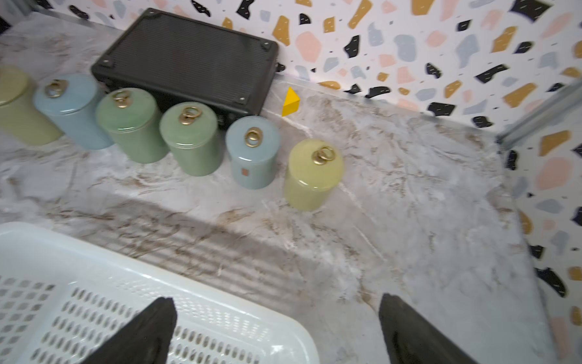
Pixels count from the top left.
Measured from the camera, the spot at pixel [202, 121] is 31 cm away.
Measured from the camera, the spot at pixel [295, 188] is 32 cm away.
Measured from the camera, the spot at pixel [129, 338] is 7 cm away.
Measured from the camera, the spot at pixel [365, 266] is 35 cm away.
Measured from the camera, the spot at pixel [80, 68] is 43 cm away.
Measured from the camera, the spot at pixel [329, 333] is 30 cm away.
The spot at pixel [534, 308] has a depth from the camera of 36 cm.
